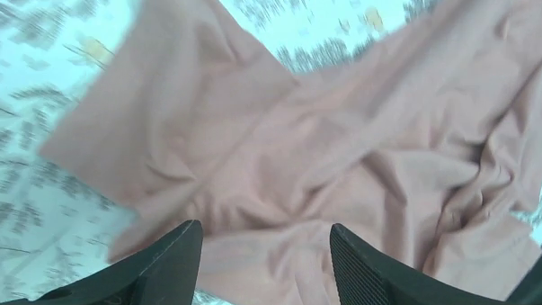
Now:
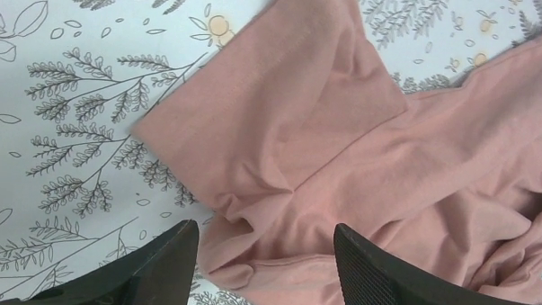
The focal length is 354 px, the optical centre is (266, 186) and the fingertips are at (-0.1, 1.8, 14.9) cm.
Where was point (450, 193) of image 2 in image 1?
[364, 154]
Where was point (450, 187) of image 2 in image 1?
[360, 148]
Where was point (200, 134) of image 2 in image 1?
[103, 144]
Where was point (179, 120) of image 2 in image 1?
[81, 136]
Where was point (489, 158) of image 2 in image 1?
[395, 116]
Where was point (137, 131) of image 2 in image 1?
[47, 152]
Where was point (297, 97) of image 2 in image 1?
[171, 95]
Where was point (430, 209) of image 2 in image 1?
[357, 171]
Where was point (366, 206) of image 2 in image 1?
[281, 179]
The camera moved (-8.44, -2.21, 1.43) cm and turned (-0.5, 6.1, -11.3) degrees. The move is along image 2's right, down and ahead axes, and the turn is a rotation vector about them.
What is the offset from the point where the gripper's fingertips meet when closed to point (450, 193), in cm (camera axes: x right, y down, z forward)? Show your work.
Match in image 1: (364, 154)
Lens distortion: small
Without the rotation = (364, 154) rotated by (0.5, -6.1, 11.3) degrees = (329, 167)
Parallax in x = 329 - 450 = -121 px
Pixels from centre = 329 - 266 = 63 px
Depth = (focal length · move right - pixels from centre · move ahead) / parallax = (354 · (-8.44) - 63 · 1.43) / (-121) = (-2987.76 - 90.09) / (-121) = -3077.85 / (-121) = 25.4 cm
Right of the camera = (x - centre x) · depth / focal length = (450 - 266) · 25.4 / 354 = 13.2 cm
Down from the camera = (y - centre y) · depth / focal length = (193 - 186) · 25.4 / 354 = 0.5 cm
Offset = (right, down, depth) - fingertips = (13.2, 0.5, 25.4) - (-0.1, 1.8, 14.9) = (13.3, -1.3, 10.5) cm
Is that point where the fingertips would close? no
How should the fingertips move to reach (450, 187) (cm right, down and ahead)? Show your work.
Match in image 1: (360, 148)
Lens distortion: small
Without the rotation = (360, 148) rotated by (0.5, -6.1, 11.3) degrees = (327, 161)
Parallax in x = 327 - 450 = -123 px
Pixels from centre = 327 - 266 = 61 px
Depth = (focal length · move right - pixels from centre · move ahead) / parallax = (354 · (-8.44) - 61 · 1.43) / (-123) = (-2987.76 - 87.23) / (-123) = -3074.99 / (-123) = 25.0 cm
Right of the camera ≈ 13.2 cm
Down from the camera ≈ 0.1 cm
Offset = (right, down, depth) - fingertips = (13.2, 0.1, 25.0) - (-0.1, 1.8, 14.9) = (13.3, -1.7, 10.1) cm
Is that point where the fingertips would close? no
